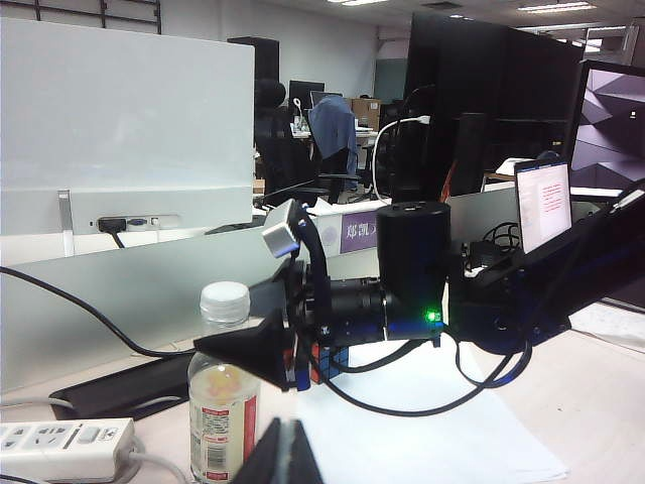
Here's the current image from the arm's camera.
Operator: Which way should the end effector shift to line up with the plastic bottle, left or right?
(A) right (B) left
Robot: B
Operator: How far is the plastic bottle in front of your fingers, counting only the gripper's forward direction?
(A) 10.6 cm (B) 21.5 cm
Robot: B
